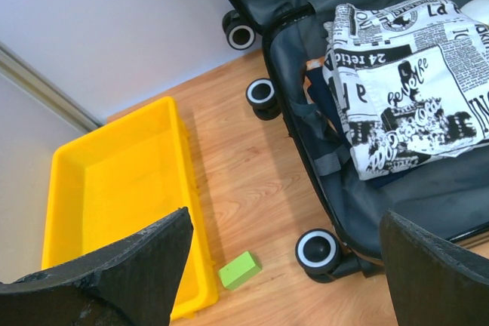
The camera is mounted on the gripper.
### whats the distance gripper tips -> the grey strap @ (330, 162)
23.5 centimetres

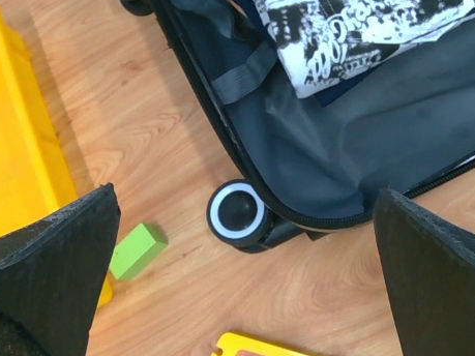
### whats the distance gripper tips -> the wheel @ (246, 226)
20.6 centimetres

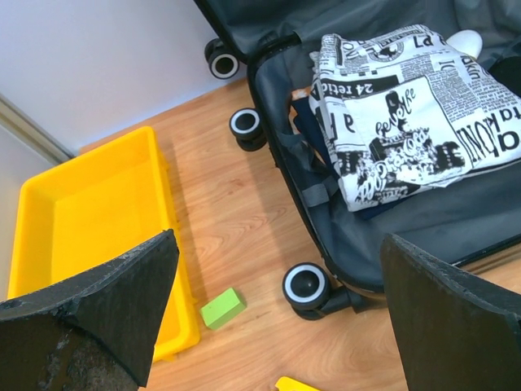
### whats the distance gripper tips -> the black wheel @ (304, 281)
25.9 centimetres

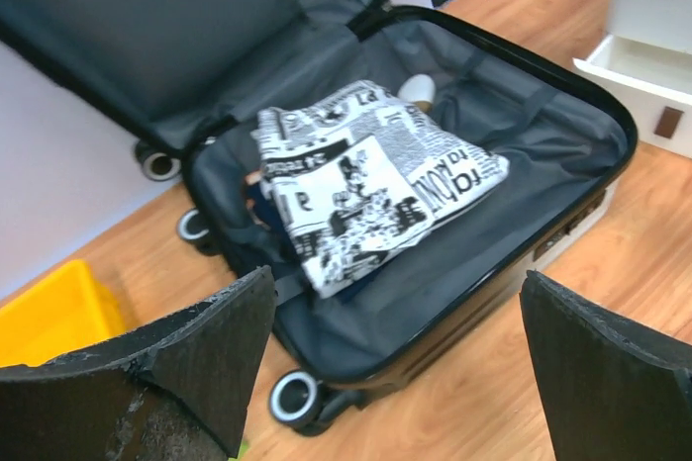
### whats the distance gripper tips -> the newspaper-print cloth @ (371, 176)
33.5 centimetres

